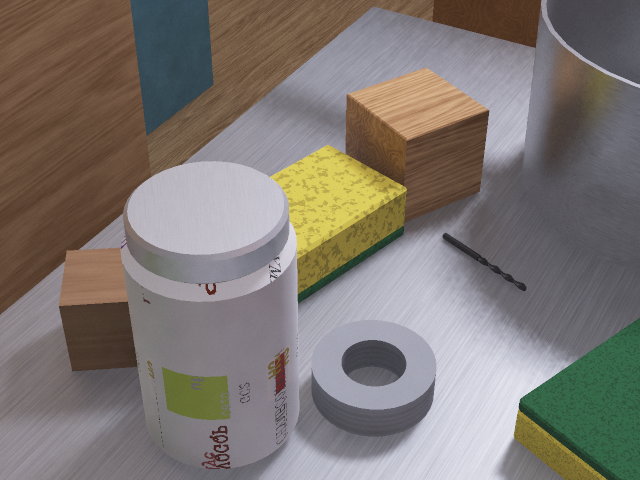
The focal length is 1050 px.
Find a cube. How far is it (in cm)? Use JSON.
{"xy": [419, 138], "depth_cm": 59.8}
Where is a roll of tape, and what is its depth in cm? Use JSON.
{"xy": [373, 402], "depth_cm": 49.3}
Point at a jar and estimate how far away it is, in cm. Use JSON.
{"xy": [214, 311], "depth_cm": 41.8}
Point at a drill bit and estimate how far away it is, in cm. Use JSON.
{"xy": [482, 260], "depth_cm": 60.1}
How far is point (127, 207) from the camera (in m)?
0.43
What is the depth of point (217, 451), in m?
0.47
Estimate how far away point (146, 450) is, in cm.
49.4
